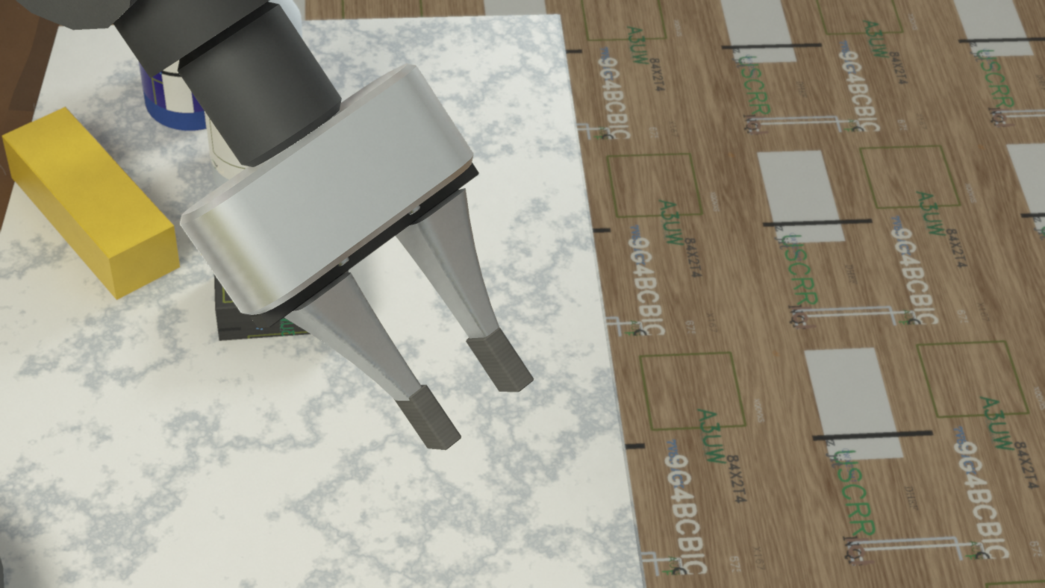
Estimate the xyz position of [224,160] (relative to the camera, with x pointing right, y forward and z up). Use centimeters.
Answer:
(-16.8, 105.1, 7.5)

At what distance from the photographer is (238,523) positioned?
92.6 cm

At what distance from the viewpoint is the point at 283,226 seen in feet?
2.168

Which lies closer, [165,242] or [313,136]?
[313,136]

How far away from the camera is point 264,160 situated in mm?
673

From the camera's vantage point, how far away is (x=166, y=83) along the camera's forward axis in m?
1.079

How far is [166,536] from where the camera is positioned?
0.919 m

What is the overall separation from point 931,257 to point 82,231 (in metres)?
1.322

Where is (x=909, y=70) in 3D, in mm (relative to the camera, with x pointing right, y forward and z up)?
(485, 2334, 280)

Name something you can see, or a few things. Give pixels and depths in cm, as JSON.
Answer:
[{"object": "block", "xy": [92, 202], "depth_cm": 101.6}]

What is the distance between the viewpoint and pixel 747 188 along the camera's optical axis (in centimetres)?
218.6

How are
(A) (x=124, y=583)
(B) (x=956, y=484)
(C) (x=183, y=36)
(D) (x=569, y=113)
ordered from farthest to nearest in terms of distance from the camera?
(B) (x=956, y=484), (D) (x=569, y=113), (A) (x=124, y=583), (C) (x=183, y=36)

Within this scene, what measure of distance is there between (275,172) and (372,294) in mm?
370

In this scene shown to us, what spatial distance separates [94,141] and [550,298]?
272 millimetres

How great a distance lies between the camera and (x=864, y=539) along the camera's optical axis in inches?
73.54

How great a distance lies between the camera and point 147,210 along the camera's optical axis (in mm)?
1014

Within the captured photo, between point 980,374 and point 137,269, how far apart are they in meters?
1.230

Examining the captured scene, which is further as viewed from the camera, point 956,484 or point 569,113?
point 956,484
